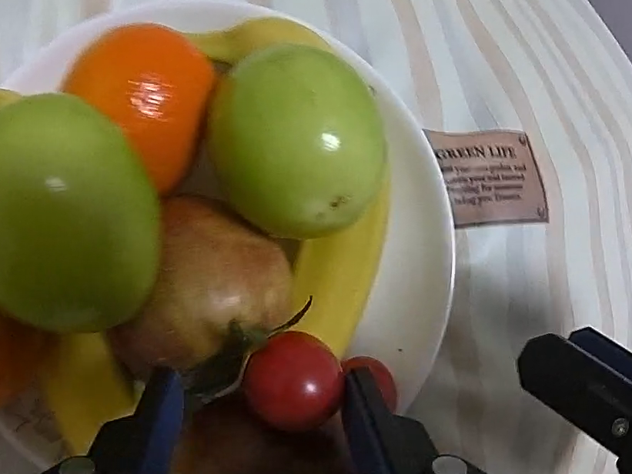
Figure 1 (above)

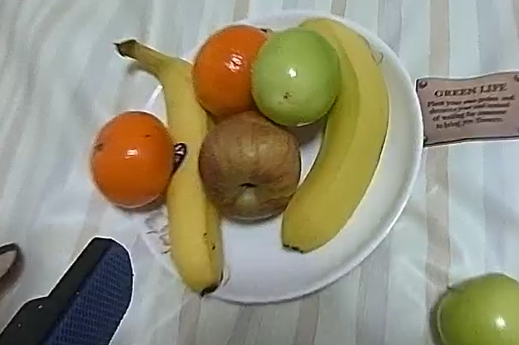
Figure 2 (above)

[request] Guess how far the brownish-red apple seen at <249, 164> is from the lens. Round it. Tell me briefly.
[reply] Its depth is about 29 centimeters.
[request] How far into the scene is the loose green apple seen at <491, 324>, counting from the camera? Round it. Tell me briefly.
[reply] Somewhere near 23 centimeters.
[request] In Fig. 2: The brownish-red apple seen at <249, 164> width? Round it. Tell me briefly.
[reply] 6 centimeters wide.
